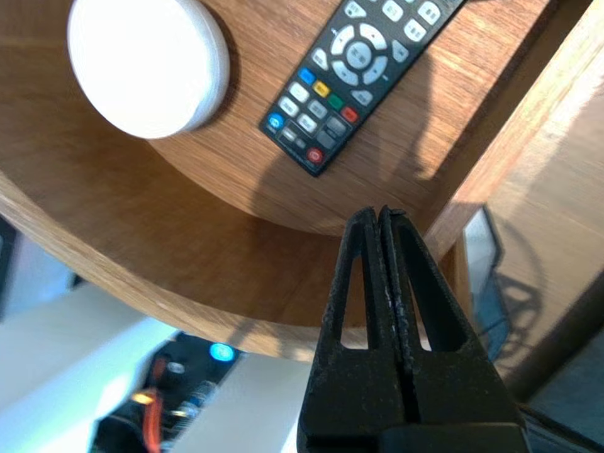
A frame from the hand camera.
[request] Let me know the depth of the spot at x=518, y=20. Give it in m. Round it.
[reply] 0.20 meters
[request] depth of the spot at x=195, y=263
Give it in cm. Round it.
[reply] 23 centimeters
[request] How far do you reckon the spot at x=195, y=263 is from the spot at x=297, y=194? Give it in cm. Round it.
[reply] 8 centimeters
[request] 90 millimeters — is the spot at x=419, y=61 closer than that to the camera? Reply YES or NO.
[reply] NO
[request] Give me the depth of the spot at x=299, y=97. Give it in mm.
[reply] 233 millimeters
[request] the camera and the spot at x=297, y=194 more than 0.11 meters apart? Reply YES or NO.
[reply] YES
